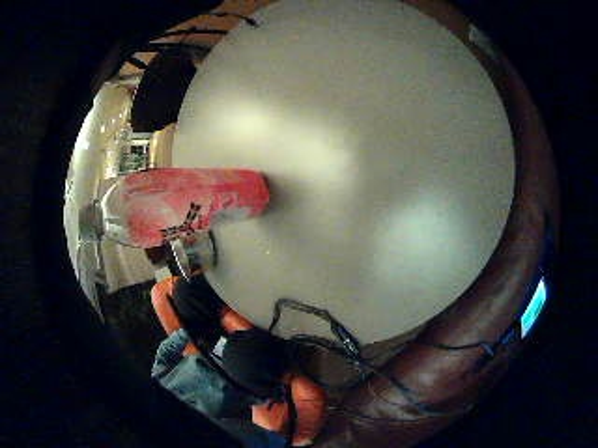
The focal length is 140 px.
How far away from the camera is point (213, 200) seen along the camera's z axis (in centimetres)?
11.1

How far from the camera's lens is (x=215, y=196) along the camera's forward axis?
112mm

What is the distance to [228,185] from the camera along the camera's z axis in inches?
5.04
